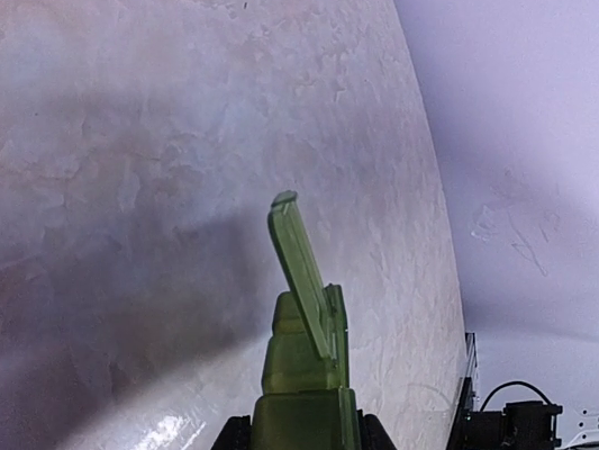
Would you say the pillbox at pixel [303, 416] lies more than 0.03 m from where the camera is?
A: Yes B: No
A
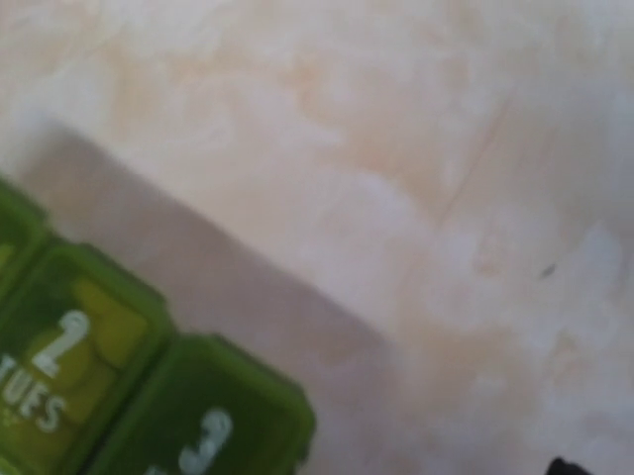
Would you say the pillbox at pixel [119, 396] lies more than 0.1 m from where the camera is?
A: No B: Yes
A
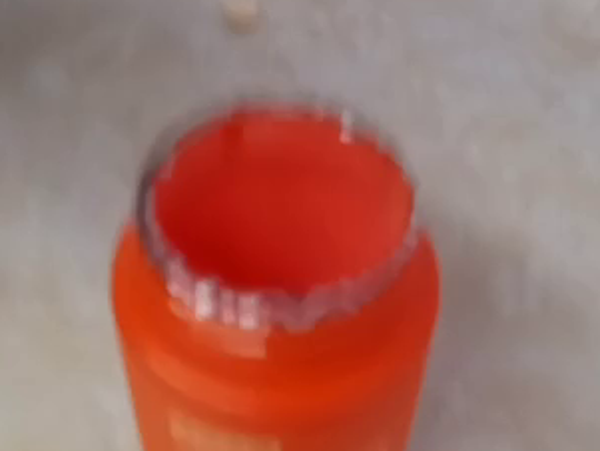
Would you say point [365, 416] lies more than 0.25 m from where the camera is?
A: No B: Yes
A
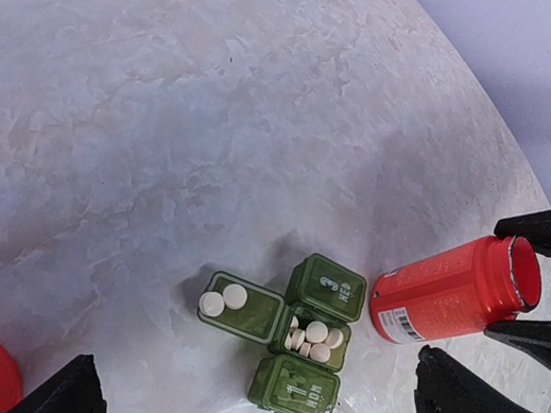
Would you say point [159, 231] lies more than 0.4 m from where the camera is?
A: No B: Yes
A
